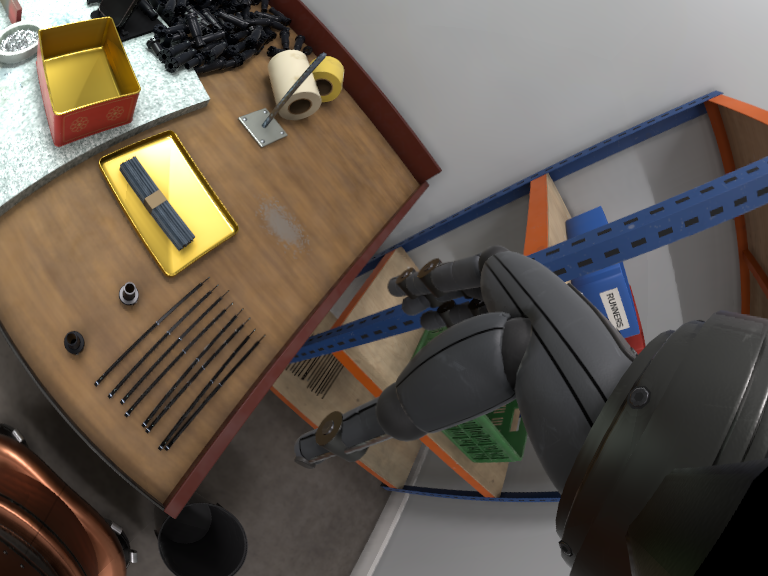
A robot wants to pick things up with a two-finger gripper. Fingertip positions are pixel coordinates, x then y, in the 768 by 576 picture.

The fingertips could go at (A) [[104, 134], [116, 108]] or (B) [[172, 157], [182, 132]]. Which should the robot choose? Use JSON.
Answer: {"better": "B", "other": "misses"}

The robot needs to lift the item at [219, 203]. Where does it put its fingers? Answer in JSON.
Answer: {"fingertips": [[177, 169], [211, 171]]}

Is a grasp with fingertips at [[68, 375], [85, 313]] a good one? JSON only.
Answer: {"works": true}

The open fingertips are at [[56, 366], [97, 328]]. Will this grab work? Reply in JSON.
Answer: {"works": true}

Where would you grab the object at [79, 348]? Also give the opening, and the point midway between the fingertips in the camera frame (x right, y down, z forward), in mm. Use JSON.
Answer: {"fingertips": [[64, 329], [86, 360]], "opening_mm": 40, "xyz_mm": [-310, 57, 233]}

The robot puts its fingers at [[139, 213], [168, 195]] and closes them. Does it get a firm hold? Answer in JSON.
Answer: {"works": true}

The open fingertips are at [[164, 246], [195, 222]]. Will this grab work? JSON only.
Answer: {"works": false, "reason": "off_balance"}

